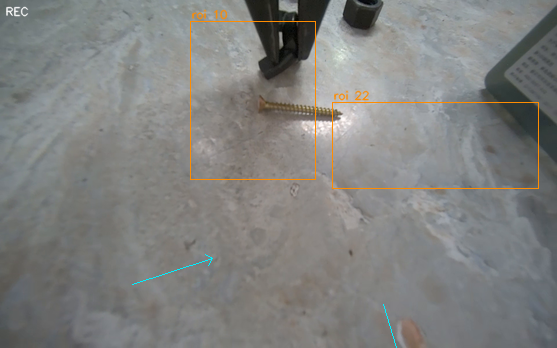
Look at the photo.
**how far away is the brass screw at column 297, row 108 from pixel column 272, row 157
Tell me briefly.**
Approximately 2.7 centimeters.

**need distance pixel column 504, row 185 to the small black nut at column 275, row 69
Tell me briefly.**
Around 11.4 centimeters, point to point.

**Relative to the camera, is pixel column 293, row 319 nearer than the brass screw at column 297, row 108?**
Yes

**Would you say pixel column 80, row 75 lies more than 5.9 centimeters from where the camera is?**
Yes

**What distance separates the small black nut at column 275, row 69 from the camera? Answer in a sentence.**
That's 9.8 centimeters.

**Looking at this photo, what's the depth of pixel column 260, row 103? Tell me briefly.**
About 9.1 centimeters from the camera.

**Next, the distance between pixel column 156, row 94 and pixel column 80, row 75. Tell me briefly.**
Roughly 3.6 centimeters in a straight line.

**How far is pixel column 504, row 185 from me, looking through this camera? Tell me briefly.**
About 8.4 centimeters.

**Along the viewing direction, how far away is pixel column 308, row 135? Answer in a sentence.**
The camera is 8.6 centimeters from pixel column 308, row 135.

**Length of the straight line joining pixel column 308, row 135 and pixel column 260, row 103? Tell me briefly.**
Around 2.6 centimeters.

